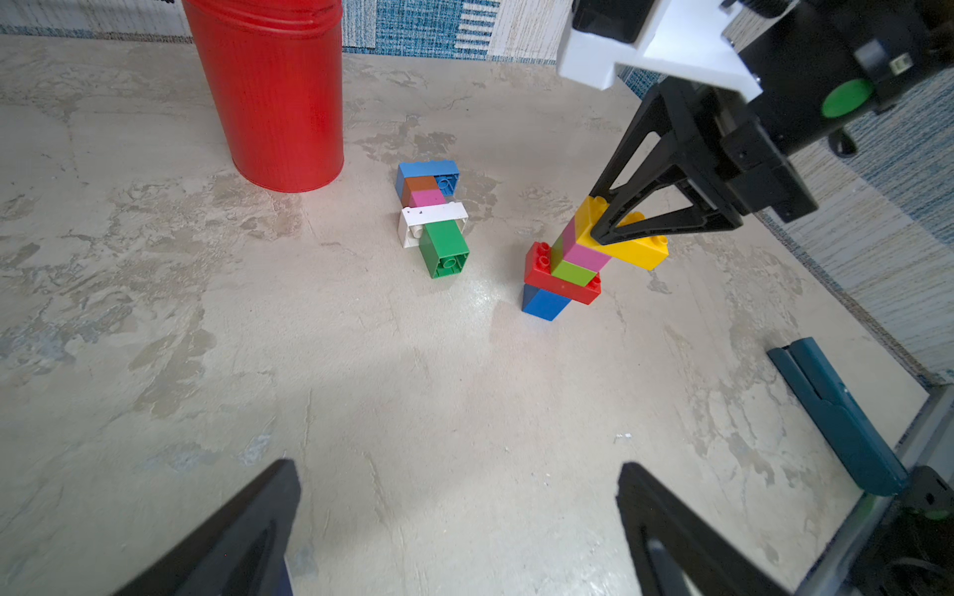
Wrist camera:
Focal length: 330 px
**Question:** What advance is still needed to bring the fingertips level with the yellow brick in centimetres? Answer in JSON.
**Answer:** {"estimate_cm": 16.9}

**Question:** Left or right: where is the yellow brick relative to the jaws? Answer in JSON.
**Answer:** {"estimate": "right"}

